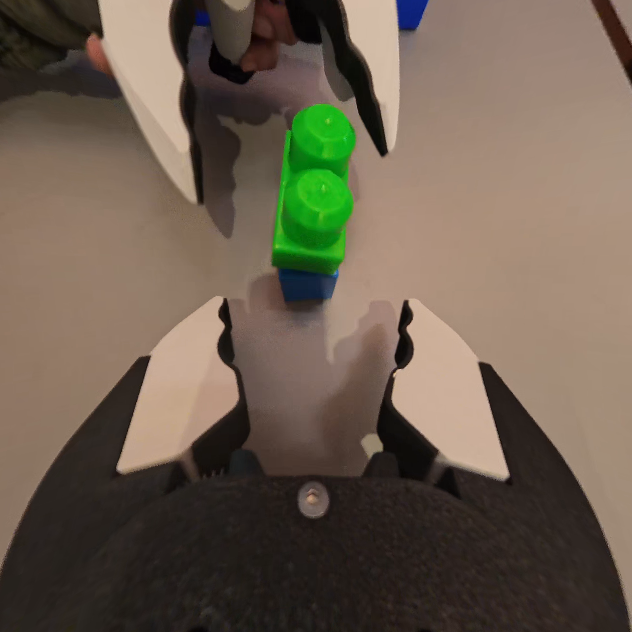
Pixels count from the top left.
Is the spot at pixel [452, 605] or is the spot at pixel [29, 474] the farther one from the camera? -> The spot at pixel [29, 474] is more distant.
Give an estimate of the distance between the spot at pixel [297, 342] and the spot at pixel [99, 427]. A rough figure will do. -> Around 11 cm, point to point.
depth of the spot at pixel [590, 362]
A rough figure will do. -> It's 17 cm away.
